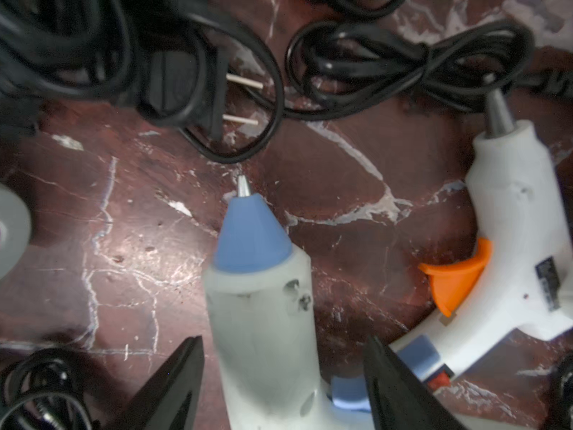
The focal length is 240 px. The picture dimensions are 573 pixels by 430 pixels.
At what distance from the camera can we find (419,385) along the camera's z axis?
70 millimetres

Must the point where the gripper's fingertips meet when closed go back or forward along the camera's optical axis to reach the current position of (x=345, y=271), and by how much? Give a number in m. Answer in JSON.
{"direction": "forward", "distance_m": 0.032}

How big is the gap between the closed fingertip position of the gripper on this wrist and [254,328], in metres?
0.022

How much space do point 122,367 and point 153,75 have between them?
0.136 meters

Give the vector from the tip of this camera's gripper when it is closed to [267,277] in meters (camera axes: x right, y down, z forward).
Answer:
(-0.005, -0.030, -0.015)

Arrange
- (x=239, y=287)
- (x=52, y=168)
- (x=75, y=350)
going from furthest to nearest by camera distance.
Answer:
(x=75, y=350), (x=52, y=168), (x=239, y=287)

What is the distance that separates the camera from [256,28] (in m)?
0.097

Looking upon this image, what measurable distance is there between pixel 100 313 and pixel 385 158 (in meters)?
0.157

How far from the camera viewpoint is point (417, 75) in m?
0.093

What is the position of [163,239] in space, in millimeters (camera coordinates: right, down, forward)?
(-59, 11, 114)

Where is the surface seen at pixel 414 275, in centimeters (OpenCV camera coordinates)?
(6.9, 3.0, 13.3)

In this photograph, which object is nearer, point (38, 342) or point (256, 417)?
point (256, 417)

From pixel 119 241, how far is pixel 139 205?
0.019m

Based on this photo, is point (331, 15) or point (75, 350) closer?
point (331, 15)

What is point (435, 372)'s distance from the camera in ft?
0.395

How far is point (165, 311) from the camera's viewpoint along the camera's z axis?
122mm

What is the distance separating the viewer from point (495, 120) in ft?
0.333

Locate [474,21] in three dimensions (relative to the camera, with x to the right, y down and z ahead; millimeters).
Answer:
(82, -78, 105)

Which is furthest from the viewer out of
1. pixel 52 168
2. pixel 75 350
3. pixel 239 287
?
pixel 75 350

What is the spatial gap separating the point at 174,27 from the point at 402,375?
4.74 inches

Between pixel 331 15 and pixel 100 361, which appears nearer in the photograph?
pixel 331 15

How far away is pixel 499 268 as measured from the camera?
4.55 inches

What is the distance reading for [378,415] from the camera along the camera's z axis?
85 millimetres

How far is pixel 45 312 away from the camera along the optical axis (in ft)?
0.380

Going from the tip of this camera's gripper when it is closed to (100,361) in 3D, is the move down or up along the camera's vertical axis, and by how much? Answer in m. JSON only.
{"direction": "down", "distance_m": 0.022}

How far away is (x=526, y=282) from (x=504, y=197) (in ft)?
0.132

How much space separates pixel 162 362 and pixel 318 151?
5.17 inches
